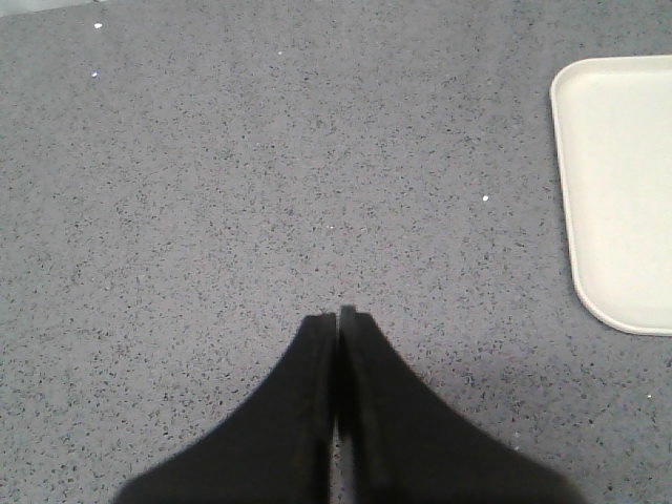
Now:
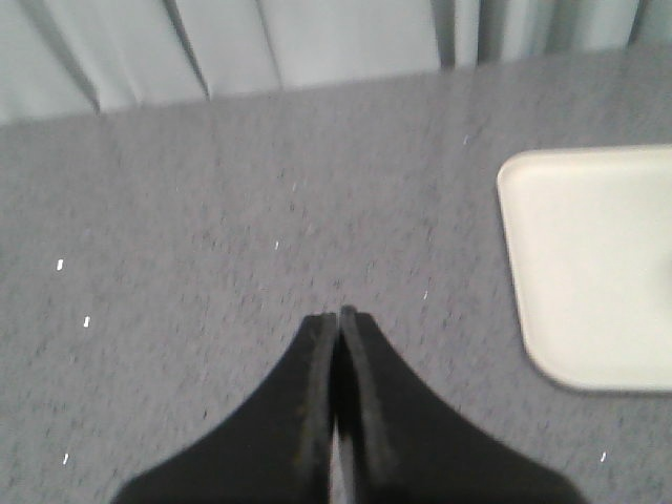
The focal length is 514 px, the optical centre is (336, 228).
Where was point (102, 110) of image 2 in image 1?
[100, 1]
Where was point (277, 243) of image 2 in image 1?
[305, 164]
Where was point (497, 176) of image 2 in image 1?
[550, 88]
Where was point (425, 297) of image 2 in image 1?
[466, 226]
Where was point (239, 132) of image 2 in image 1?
[256, 28]
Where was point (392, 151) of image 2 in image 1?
[429, 52]
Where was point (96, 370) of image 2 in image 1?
[131, 300]
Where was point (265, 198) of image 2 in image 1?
[289, 111]
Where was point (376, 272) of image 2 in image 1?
[413, 198]
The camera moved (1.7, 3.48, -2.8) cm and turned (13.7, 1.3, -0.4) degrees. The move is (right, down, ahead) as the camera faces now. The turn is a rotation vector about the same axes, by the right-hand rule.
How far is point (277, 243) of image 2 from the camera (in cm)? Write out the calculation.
Same point in image 1: (305, 164)
Lens distortion: small
With the camera's turn undone = (305, 164) rotated by (-13.7, -1.3, 0.4) degrees = (293, 287)
Parallax in y = 287 − 243 = 44 px
Pixels from centre = 287 − 228 = 59 px
Depth = (focal length × move down − pixels from centre × move ahead) / parallax = (514 × 3.48 − 59 × (-2.8)) / 44 = (1788.72 − (-165.2)) / 44 = 1953.92 / 44 = 44.4 cm
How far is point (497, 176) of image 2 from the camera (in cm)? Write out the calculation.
Same point in image 1: (550, 88)
Lens distortion: small
With the camera's turn undone = (550, 88) rotated by (-13.7, -1.3, 0.4) degrees = (530, 216)
Parallax in y = 216 − 176 = 40 px
Pixels from centre = 216 − 228 = -12 px
Depth = (focal length × move down − pixels from centre × move ahead) / parallax = (514 × 3.48 − (-12) × (-2.8)) / 40 = (1788.72 − 33.6) / 40 = 1755.12 / 40 = 43.9 cm
